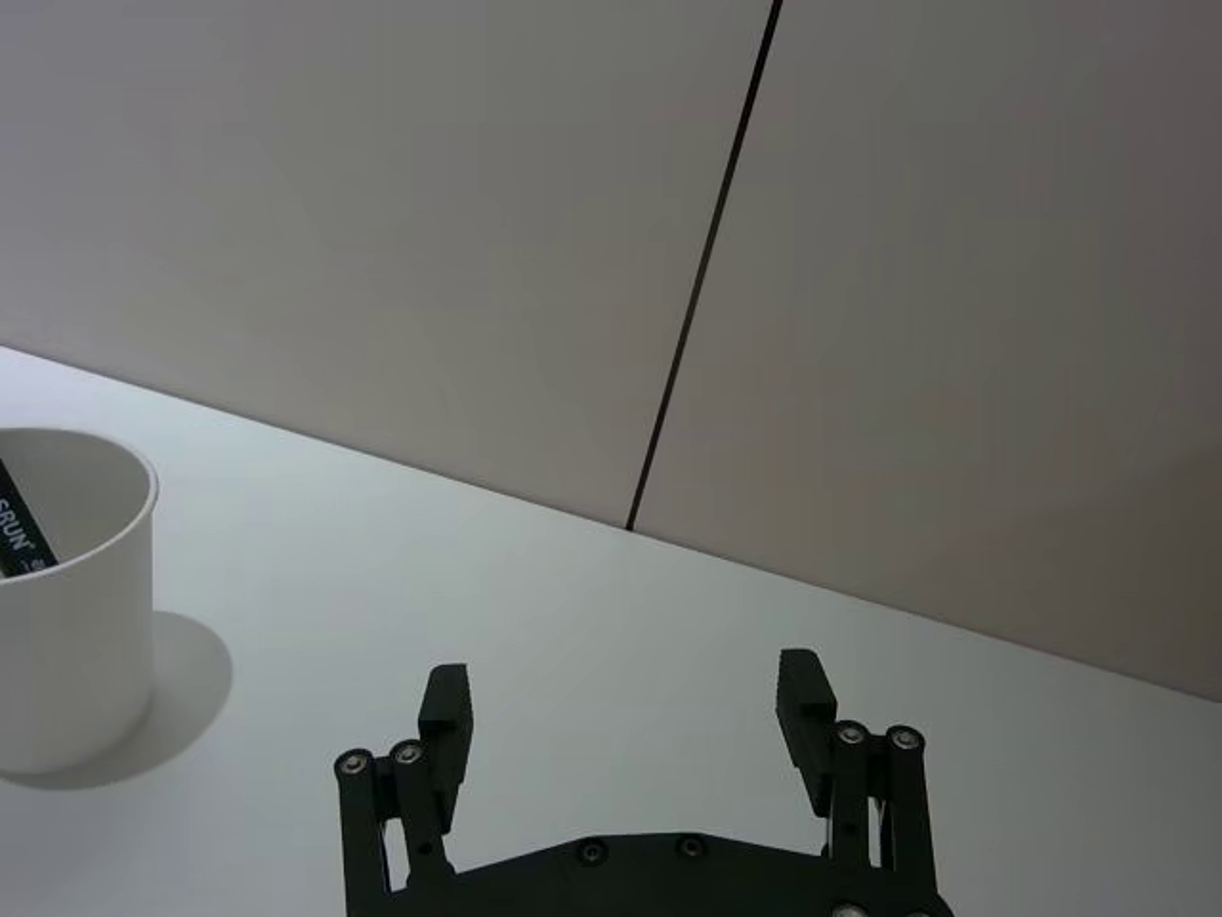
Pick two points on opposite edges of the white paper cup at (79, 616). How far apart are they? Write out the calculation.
Physical size ≈ 12.9 cm
Edge pixels: (79, 432), (79, 761)
Size in the image = 761 - 432 = 329 px
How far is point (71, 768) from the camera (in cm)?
29.7
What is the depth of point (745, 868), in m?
0.106
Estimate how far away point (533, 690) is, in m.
0.376
